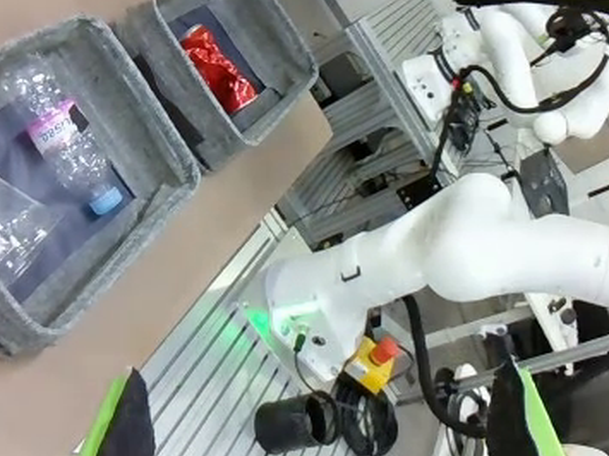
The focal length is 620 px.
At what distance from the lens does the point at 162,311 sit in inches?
25.21

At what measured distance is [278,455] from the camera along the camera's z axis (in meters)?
0.911

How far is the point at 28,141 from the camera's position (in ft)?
1.851

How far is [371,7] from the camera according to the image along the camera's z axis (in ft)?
11.517

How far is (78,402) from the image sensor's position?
1.714ft

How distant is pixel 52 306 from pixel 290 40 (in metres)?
0.579

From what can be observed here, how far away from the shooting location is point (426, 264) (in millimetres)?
816

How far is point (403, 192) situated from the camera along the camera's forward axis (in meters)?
2.124

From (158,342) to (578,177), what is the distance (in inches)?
121.69

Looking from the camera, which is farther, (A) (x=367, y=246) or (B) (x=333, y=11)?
(B) (x=333, y=11)

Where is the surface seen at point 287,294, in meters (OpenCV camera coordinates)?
(-0.026, 0.104, 0.973)

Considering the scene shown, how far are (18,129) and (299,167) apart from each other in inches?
18.87

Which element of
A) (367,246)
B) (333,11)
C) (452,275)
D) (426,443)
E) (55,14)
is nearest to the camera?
(55,14)

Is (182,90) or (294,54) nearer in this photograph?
(182,90)

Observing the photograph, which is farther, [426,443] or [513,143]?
[513,143]

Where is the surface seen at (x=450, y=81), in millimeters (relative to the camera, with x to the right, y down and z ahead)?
(467, -467, 1916)

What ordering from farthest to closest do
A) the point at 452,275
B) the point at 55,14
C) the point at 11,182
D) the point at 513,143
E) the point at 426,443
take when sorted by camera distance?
the point at 513,143
the point at 426,443
the point at 452,275
the point at 55,14
the point at 11,182

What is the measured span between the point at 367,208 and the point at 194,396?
59.18 inches

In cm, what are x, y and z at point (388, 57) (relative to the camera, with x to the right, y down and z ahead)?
(26.9, -54.2, 191.9)

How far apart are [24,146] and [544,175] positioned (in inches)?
93.72

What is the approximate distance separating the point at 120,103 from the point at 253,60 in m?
0.345

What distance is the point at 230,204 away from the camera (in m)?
0.791

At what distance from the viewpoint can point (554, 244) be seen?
738mm
